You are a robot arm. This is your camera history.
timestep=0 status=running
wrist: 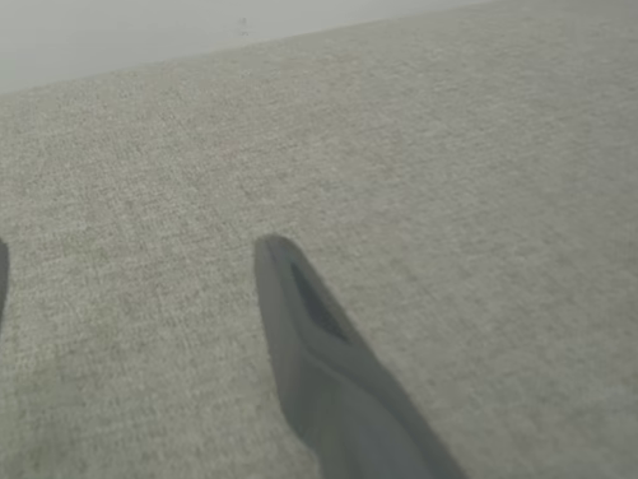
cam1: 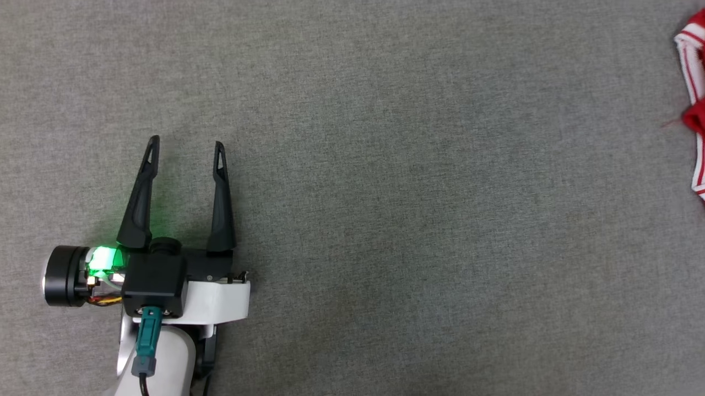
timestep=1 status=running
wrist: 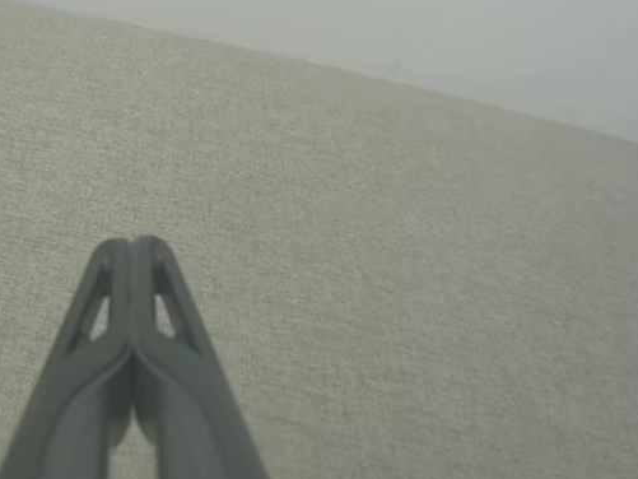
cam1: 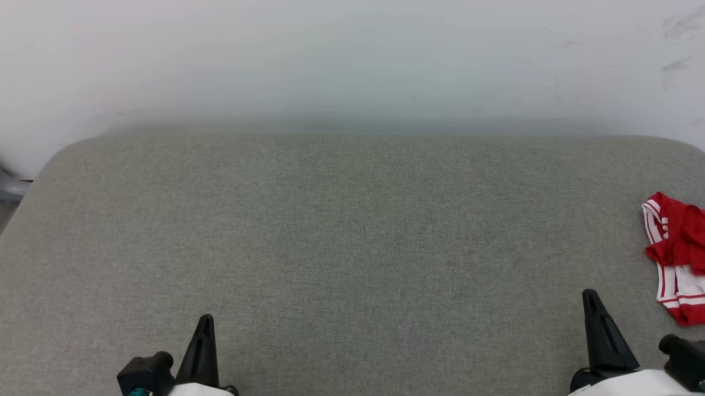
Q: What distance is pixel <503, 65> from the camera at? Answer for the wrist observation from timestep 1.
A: roughly 718 mm
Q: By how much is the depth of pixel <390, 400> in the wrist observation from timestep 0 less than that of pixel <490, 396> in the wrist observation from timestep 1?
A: 183 mm
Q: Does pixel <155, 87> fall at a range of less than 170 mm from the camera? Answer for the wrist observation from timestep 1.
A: no
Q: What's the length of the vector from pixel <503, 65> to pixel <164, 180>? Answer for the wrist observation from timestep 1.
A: roughly 529 mm
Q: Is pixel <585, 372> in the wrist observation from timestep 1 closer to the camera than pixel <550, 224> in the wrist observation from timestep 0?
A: no
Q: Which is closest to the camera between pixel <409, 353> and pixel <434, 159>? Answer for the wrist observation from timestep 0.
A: pixel <409, 353>
